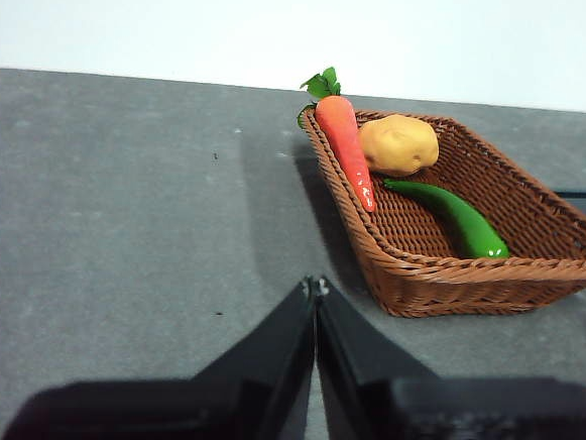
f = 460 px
(1) To line up with the gripper, should the carrot located at x=335, y=117 travel right or left across the picture?
1: right 2: left
Solution: 2
(2) To bring the carrot located at x=335, y=117 to the green pepper located at x=474, y=235, should the robot move it toward the left or the right side of the image?
1: right 2: left
Solution: 1
(3) On screen, must the carrot located at x=335, y=117 move down or up to reach the brown wicker basket located at x=562, y=252?
1: down 2: up
Solution: 1
(4) Say the robot moves its gripper 10 inches forward in the direction it's pointing. Would the fingertips end up short of where they'd be level with the green pepper located at x=474, y=235?
1: Yes 2: No
Solution: 2
